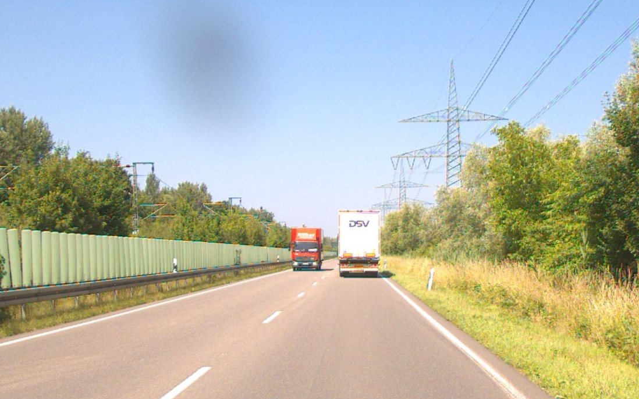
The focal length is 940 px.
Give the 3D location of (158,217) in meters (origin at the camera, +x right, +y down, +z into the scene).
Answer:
(-9.78, 1.08, 58.12)

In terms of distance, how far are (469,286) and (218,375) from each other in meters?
23.9

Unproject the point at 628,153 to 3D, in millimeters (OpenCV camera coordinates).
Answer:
(8433, -1211, 25322)

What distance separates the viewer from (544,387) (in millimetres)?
10782

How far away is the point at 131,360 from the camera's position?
13.5 m

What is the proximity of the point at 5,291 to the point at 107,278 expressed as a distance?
8.47 m

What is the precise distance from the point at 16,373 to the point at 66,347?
3.37 m

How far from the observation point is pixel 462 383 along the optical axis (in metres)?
11.2

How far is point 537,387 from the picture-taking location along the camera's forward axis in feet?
35.1

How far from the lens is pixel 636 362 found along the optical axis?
531 inches

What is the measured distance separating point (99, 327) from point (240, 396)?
34.9ft

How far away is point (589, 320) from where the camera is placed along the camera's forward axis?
55.2 ft

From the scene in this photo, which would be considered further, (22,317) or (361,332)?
(22,317)

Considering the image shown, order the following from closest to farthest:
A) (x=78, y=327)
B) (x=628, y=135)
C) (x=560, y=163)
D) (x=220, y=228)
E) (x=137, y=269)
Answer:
(x=78, y=327)
(x=628, y=135)
(x=137, y=269)
(x=560, y=163)
(x=220, y=228)

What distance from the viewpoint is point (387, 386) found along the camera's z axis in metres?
10.8

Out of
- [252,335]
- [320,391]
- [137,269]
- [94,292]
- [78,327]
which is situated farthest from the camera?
[137,269]

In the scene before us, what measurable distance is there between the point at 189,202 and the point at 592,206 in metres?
43.2

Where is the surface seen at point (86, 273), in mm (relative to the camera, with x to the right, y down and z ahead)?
(-6280, 1926, 25810)

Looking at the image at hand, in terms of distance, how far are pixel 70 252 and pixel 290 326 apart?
7.63 meters

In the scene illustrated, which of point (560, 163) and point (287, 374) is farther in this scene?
point (560, 163)

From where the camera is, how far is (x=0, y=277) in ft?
64.7

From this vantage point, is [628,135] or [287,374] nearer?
[287,374]

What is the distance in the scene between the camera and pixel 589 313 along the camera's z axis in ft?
55.0
